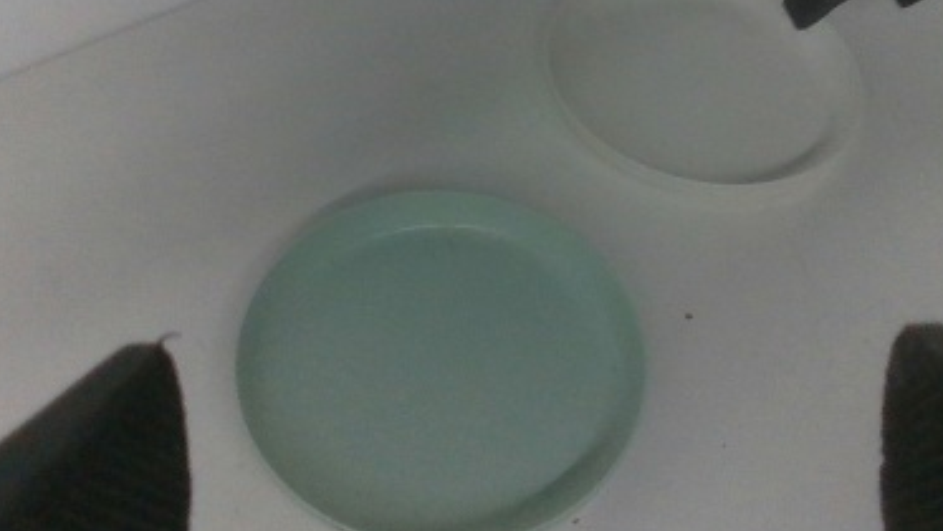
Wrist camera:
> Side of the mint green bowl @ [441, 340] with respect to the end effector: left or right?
I'm going with left.
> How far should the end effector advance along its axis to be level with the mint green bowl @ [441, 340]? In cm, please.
About 37.6 cm, forward only.
